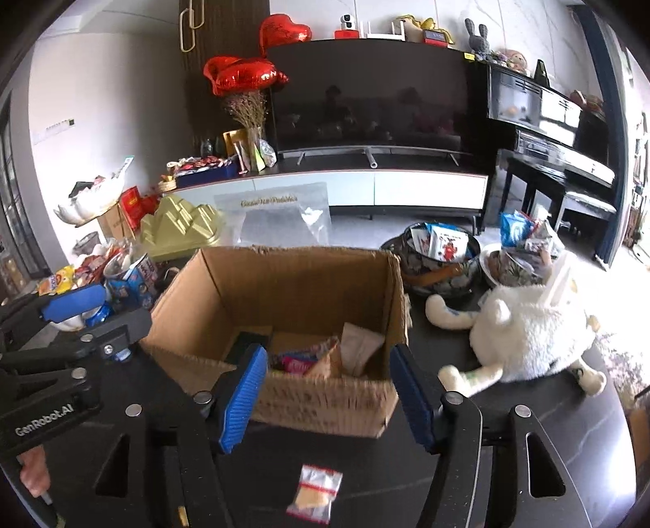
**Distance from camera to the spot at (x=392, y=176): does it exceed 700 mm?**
yes

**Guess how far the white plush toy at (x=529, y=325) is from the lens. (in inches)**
Close to 8.7 in.

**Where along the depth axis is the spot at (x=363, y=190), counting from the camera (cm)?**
I'd estimate 127.8 cm.

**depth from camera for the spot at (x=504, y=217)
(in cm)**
The camera is 38.6 cm from the spot at (x=504, y=217).

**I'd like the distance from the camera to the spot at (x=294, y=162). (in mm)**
Looks like 1418 mm.

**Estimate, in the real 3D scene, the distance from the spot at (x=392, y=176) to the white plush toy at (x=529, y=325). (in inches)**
I'd say 44.4 in.

